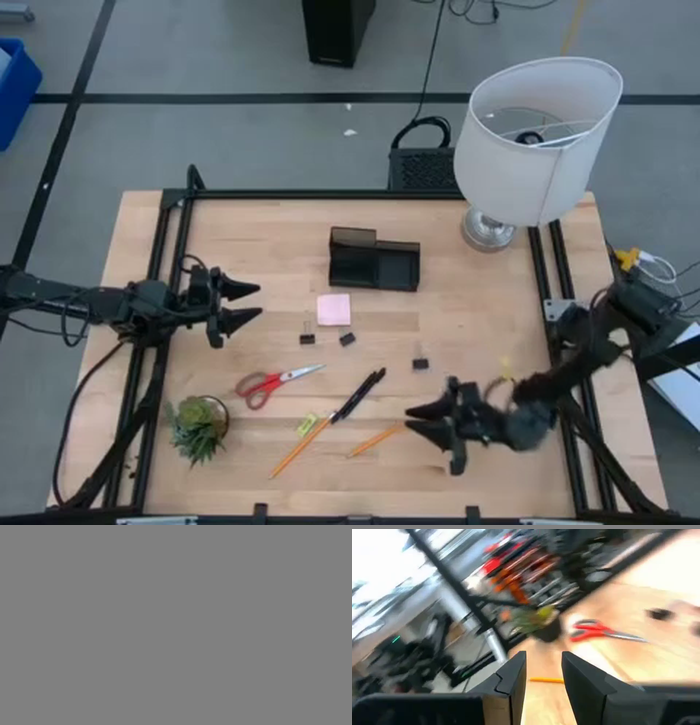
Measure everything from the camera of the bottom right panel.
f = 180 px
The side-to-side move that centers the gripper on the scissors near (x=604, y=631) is 15.6 cm right.
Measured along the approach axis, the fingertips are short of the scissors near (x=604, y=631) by 25.2 cm.
